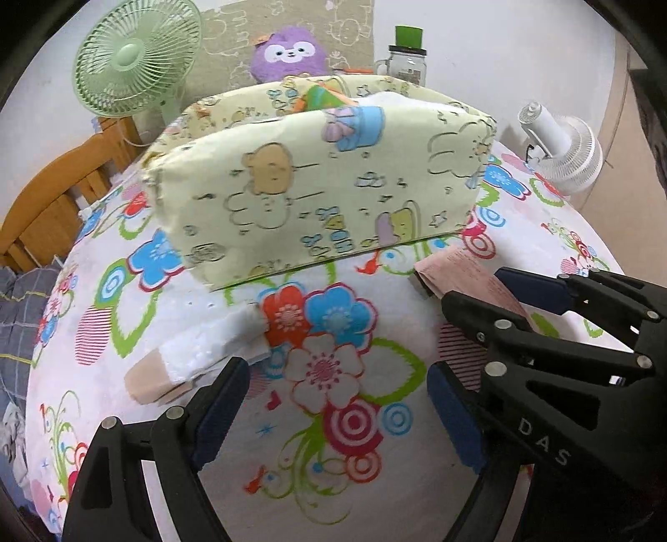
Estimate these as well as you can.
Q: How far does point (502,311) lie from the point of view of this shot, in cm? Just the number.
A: 9
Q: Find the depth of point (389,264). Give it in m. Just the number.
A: 0.17
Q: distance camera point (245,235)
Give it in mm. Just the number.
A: 121
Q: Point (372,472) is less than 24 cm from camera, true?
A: yep
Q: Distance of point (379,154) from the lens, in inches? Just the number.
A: 4
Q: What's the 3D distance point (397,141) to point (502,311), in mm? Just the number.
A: 91
